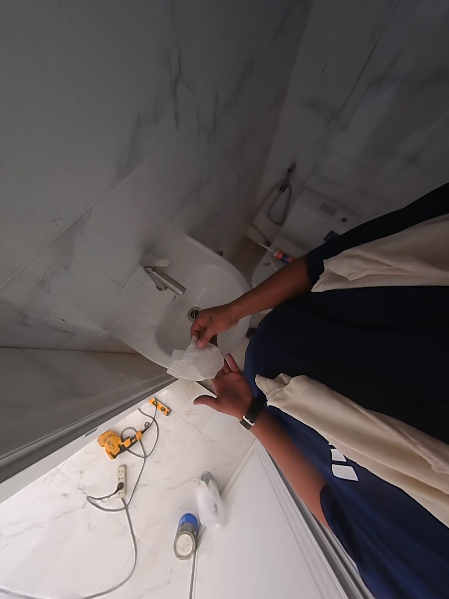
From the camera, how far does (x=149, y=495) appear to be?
1.188 meters

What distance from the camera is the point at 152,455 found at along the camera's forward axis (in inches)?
48.76

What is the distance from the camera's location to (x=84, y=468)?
4.017ft

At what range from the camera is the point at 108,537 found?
1.126 metres

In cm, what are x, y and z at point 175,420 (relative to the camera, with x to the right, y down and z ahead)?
(-33.1, 81.6, 128.3)

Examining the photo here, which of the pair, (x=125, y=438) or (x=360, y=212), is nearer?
(x=360, y=212)

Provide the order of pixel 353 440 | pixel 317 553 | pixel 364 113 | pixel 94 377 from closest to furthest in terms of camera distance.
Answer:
pixel 353 440, pixel 94 377, pixel 317 553, pixel 364 113

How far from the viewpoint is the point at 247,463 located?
124.8 centimetres

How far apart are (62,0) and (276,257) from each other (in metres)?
1.068

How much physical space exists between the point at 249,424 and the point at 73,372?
0.396m

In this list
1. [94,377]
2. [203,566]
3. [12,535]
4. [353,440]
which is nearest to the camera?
[353,440]

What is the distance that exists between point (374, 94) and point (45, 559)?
284.2cm

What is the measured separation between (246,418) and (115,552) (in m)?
1.547

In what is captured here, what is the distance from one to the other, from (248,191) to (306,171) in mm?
365

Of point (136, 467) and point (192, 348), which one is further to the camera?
point (136, 467)

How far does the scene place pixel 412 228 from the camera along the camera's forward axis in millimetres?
195

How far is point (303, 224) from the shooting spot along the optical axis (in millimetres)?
1114

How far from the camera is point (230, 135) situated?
0.904m

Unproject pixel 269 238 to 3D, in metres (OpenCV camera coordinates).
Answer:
(0.396, -0.539, 1.685)

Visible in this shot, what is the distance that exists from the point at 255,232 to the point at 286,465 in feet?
5.166

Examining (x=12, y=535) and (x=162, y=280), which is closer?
(x=162, y=280)

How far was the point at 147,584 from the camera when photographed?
3.521 ft

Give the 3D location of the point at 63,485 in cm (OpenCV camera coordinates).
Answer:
(-99.6, 115.4, 117.8)
